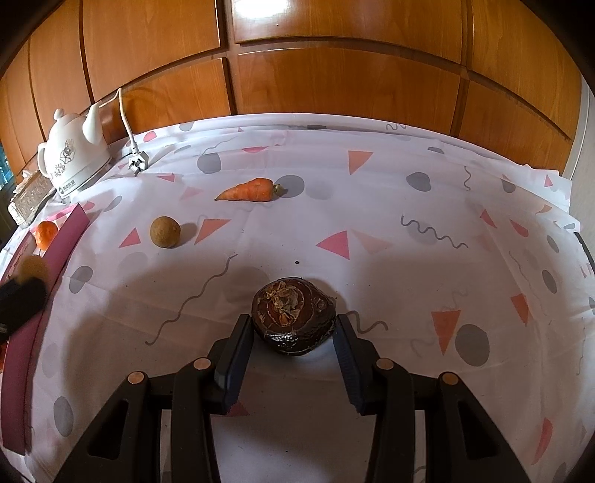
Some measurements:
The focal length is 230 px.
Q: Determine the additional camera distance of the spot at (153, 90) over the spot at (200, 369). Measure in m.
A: Around 0.215 m
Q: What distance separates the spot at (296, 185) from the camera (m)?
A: Around 0.212 m
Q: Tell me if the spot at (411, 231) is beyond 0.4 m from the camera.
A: No
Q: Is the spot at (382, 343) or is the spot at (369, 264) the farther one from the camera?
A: The spot at (369, 264)
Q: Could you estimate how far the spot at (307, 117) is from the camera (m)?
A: Around 0.303 m
